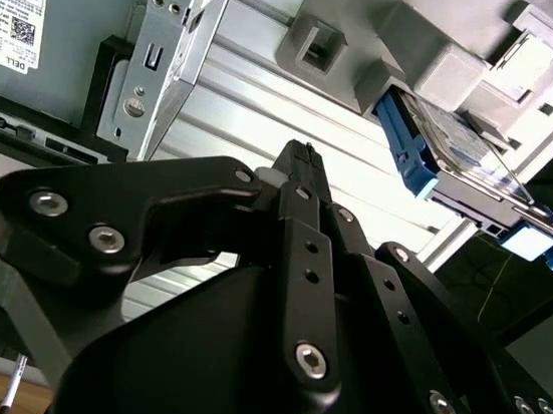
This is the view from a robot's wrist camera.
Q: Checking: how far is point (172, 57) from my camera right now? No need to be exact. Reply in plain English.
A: The z-distance from the camera to point (172, 57) is 17 centimetres.
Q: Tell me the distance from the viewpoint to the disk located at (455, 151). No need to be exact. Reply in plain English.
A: The camera's distance to the disk located at (455, 151) comes out to 25 centimetres.
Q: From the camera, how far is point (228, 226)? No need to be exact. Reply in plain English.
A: From the lens, point (228, 226) is about 11 centimetres away.
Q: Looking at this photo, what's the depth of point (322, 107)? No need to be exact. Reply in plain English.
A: The depth of point (322, 107) is 36 centimetres.
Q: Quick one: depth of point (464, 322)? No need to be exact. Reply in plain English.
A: From the lens, point (464, 322) is about 10 centimetres away.
